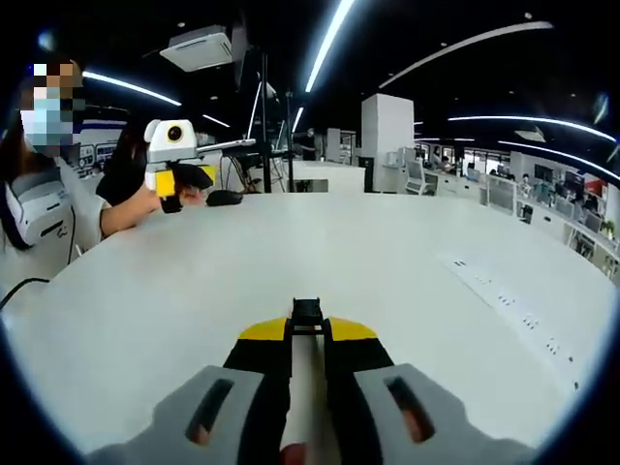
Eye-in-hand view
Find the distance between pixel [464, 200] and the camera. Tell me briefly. Somewhere near 0.665 m.
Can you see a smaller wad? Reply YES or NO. NO
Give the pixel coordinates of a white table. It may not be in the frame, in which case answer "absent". [387, 252]
